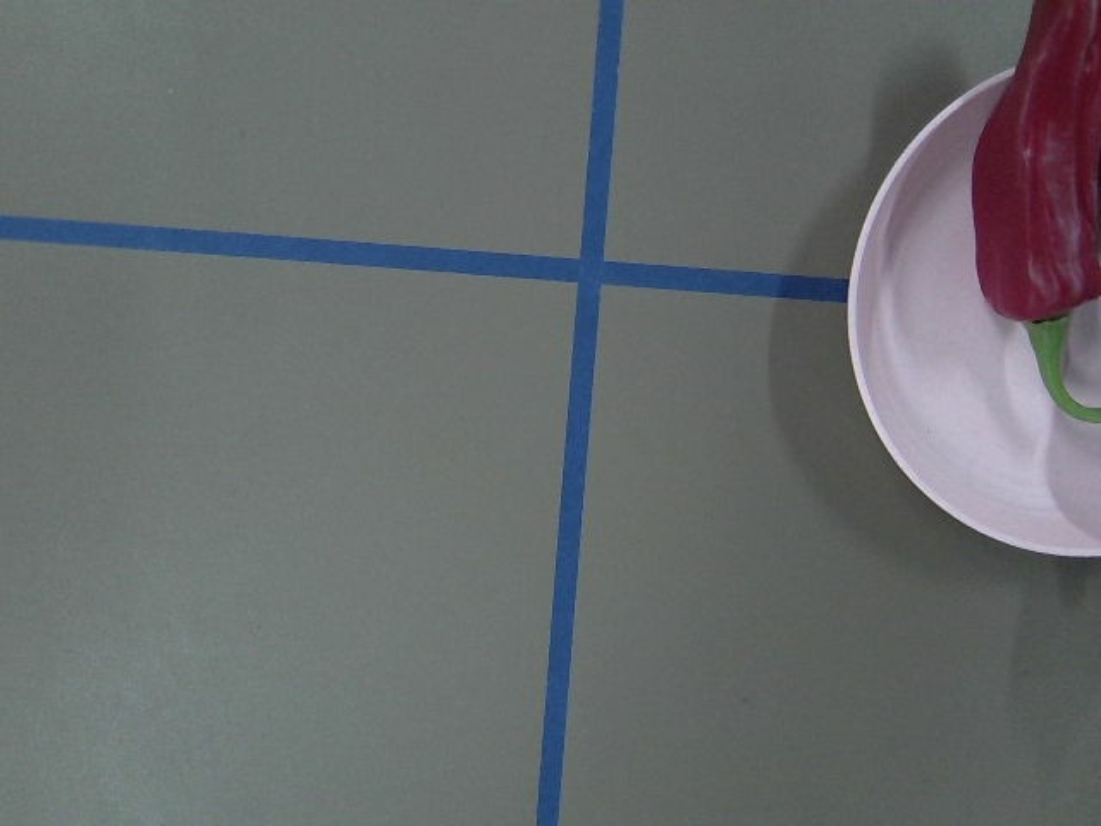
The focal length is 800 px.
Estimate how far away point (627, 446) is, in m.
0.35
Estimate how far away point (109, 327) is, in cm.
34.8
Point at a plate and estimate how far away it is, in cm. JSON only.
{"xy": [965, 417], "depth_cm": 34.1}
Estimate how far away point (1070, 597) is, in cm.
35.2
